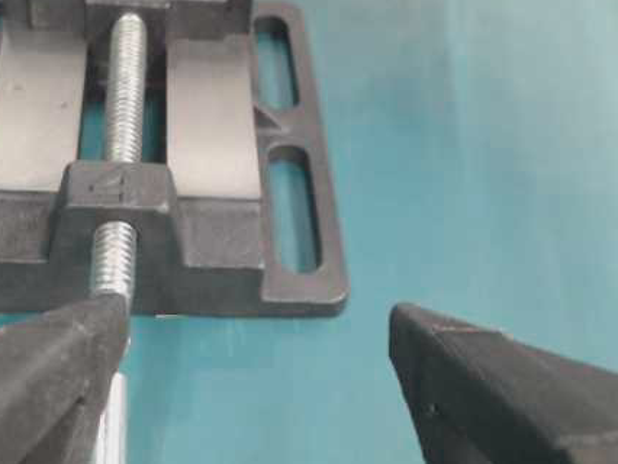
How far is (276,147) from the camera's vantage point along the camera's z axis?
1.283 feet

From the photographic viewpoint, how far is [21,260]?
30.5 centimetres

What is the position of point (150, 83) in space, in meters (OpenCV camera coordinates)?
(-0.069, -0.064, 0.397)

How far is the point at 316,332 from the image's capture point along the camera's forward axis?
1.119ft

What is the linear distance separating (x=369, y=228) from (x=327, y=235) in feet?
0.081

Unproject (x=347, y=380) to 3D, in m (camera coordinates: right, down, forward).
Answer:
(0.014, 0.053, 0.329)

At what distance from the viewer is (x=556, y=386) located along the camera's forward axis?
113 millimetres

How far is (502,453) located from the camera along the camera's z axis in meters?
0.117

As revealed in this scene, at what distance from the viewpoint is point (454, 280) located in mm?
369

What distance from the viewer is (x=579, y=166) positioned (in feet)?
1.401

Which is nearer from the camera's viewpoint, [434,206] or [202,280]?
[202,280]

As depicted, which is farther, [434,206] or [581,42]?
[581,42]

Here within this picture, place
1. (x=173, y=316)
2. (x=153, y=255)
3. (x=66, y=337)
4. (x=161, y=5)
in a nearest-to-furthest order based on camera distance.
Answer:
1. (x=66, y=337)
2. (x=153, y=255)
3. (x=173, y=316)
4. (x=161, y=5)

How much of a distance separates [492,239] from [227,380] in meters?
0.133

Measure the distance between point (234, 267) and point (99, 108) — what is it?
0.119 meters

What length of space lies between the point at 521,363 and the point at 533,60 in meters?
0.378

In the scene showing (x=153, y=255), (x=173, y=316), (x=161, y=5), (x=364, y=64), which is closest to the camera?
(x=153, y=255)

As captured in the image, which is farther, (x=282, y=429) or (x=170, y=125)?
(x=170, y=125)

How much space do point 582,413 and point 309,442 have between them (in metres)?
0.214

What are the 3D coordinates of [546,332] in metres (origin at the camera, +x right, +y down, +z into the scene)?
(0.090, 0.039, 0.358)

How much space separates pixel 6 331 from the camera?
13.1 cm

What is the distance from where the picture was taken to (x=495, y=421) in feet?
0.387

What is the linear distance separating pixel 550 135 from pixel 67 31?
22.4 cm
